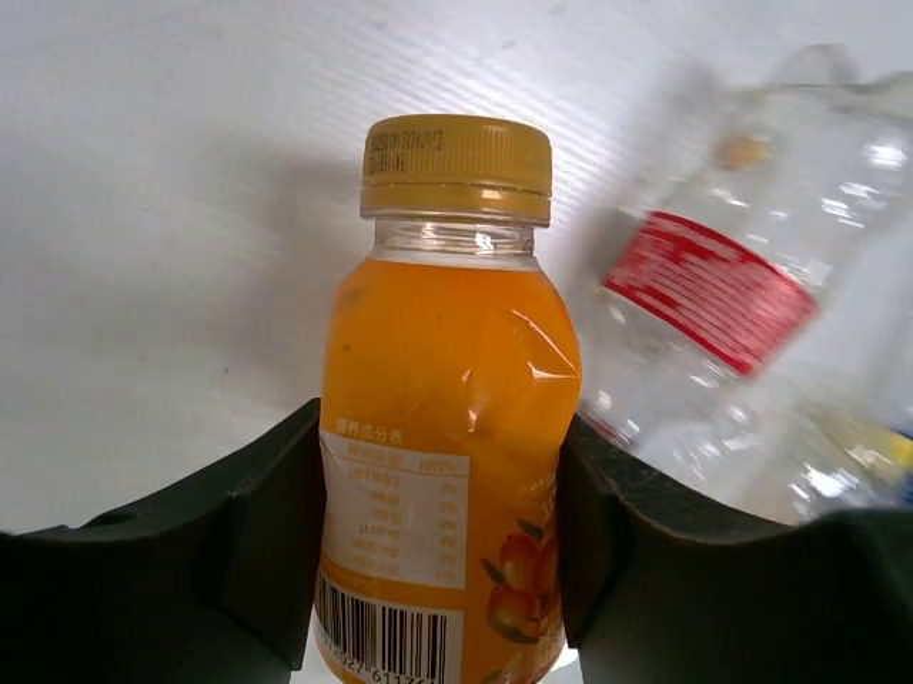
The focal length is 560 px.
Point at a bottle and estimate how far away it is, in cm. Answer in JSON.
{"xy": [451, 364], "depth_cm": 9.8}
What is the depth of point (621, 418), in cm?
21.0
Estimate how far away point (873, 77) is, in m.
0.22
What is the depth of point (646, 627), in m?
0.07
